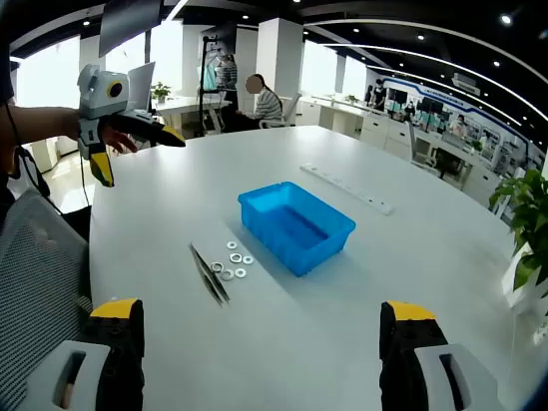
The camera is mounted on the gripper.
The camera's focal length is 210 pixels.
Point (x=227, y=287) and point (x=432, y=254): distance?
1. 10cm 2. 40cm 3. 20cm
2
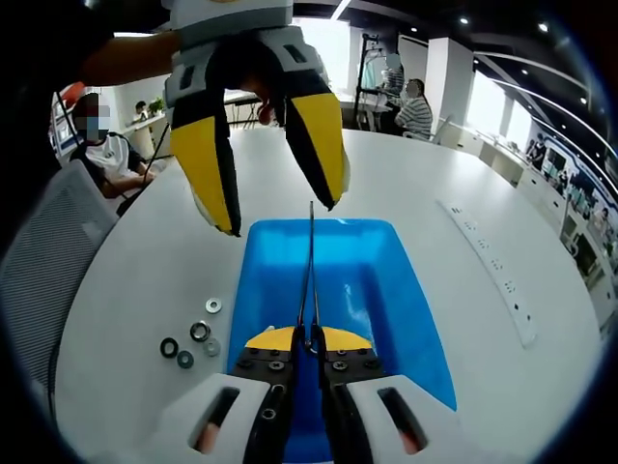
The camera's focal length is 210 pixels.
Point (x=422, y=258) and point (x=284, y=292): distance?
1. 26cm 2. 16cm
2
